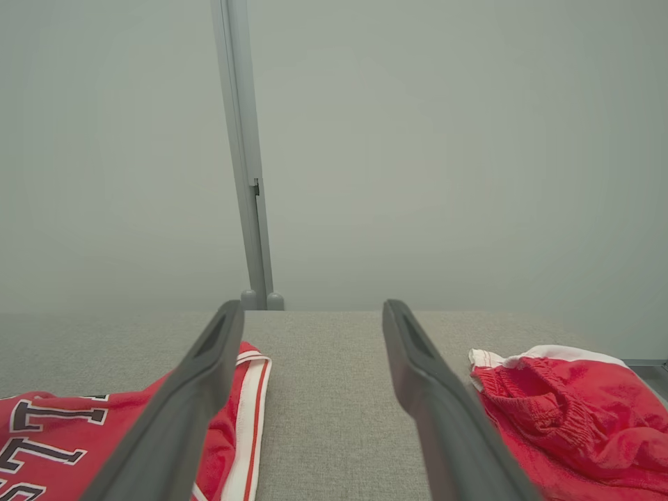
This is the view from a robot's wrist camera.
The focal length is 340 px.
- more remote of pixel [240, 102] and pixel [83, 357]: Pixel [240, 102].
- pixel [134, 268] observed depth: 79.6 centimeters.
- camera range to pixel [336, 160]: 68.8 centimeters.
